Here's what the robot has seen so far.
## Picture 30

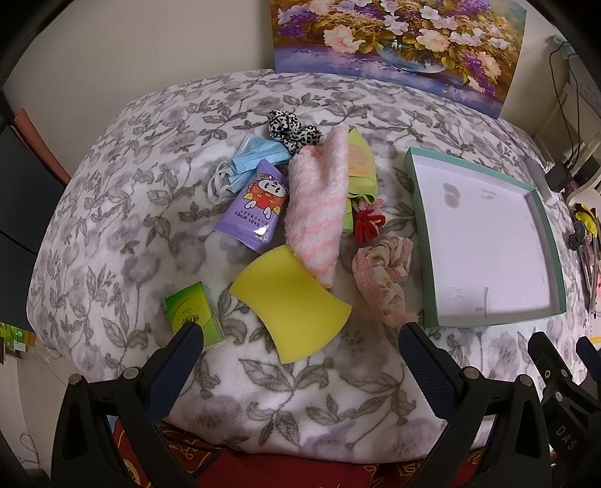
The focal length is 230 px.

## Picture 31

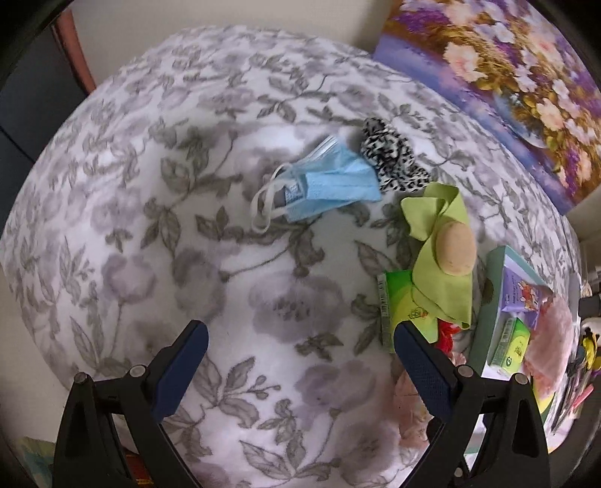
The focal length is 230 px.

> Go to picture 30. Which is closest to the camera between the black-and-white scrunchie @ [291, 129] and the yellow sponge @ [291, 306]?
the yellow sponge
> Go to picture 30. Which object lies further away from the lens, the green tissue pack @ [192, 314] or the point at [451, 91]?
the point at [451, 91]
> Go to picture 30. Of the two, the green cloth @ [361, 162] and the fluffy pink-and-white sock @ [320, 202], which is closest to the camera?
the fluffy pink-and-white sock
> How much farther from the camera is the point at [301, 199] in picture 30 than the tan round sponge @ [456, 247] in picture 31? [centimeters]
4.5cm
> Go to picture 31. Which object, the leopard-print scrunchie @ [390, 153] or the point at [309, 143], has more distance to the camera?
the point at [309, 143]
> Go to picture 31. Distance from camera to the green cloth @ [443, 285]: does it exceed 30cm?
no
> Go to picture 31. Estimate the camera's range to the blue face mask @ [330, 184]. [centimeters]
~17.2cm
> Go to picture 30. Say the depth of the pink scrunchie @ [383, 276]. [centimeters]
~19.5cm
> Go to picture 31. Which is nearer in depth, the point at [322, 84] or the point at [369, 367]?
the point at [369, 367]
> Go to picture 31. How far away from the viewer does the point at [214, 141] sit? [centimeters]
~20.6cm
